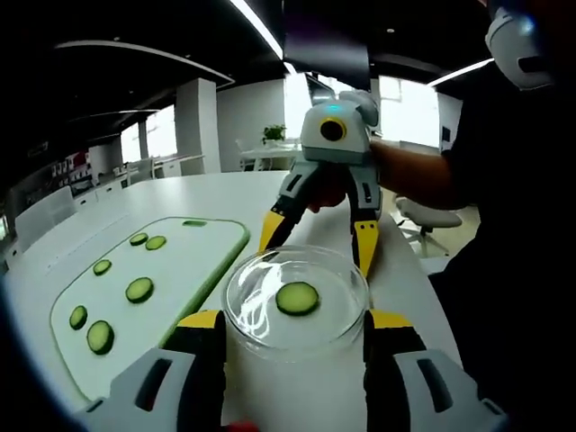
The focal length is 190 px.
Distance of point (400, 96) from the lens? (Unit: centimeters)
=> 345.8 centimeters
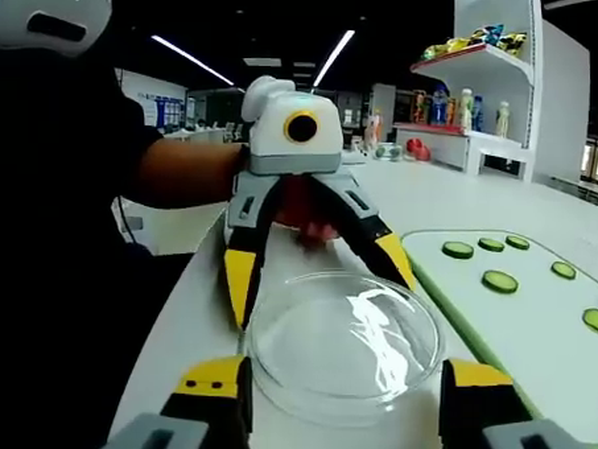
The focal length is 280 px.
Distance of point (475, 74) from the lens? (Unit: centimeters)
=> 101.4 centimeters
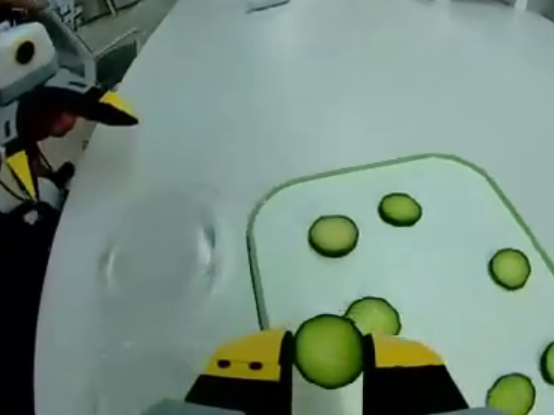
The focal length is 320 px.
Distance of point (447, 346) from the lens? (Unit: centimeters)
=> 15.3 centimeters
